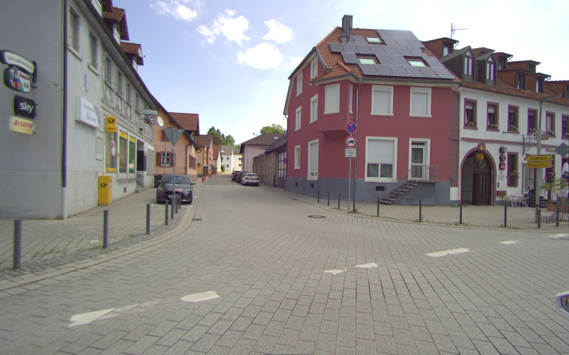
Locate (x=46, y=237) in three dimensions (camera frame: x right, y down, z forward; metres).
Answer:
(-5.36, 1.25, 6.49)

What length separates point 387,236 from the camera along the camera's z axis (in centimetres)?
780

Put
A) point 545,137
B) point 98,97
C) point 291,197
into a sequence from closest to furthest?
point 98,97, point 291,197, point 545,137

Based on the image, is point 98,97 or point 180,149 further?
point 180,149

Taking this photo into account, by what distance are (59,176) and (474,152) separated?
23.2 m

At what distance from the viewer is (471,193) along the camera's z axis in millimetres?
21525

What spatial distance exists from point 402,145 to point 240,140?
45.9 meters

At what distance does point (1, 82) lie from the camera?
29.5 ft

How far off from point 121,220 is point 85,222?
920 millimetres

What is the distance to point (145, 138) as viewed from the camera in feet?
77.0

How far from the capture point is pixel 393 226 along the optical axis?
947 cm

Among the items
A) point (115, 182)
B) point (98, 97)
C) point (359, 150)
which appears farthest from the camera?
point (359, 150)

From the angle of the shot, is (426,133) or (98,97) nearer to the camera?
(98,97)

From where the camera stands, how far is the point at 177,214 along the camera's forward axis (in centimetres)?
1075

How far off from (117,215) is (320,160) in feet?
43.2

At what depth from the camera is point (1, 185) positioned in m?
9.07

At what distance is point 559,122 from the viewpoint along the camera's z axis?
24814 mm

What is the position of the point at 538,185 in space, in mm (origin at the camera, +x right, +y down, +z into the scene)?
(16231, 385, 18811)

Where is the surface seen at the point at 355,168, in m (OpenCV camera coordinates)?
(4.44, -0.67, 18.82)

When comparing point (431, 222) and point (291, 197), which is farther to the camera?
point (291, 197)

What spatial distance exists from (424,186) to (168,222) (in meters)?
15.3

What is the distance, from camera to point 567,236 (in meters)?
8.87

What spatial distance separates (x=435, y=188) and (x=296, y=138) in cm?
1140
